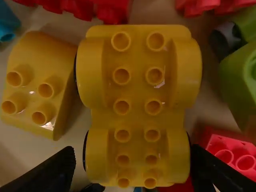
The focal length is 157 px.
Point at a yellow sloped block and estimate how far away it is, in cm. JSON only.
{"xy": [34, 85], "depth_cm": 8.2}
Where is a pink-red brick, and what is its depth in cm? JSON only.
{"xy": [234, 153], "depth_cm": 10.3}
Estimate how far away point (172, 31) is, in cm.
7.5
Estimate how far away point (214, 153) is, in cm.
10.2
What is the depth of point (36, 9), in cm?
9.1
